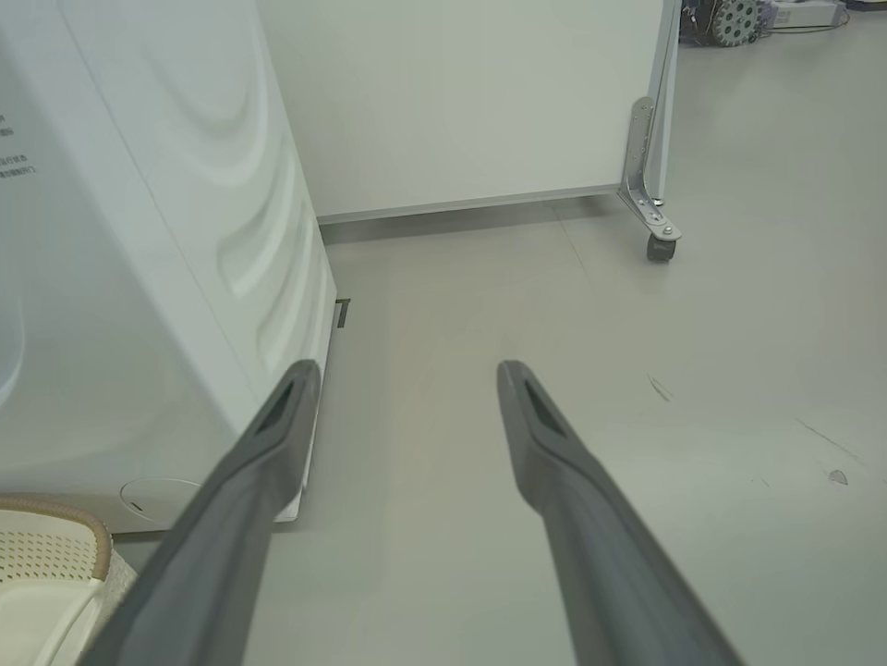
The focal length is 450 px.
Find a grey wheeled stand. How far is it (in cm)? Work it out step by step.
Position in the image: (635, 195)
Endpoints: (630, 114), (659, 261)
Size in the image = sqrt((659 - 630)^2 + (261 - 114)^2) = 150 px
Real size: about 25.6 cm
Distance from the camera = focal length * real size / size in the image = 450 * 25.6 / 150 = 76.8 cm
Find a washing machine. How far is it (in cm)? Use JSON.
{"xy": [52, 137], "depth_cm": 21.3}
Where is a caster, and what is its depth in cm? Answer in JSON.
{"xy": [660, 248], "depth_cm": 72.8}
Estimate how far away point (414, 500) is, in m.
0.512
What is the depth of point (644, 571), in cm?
6.2
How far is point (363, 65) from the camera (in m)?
0.700
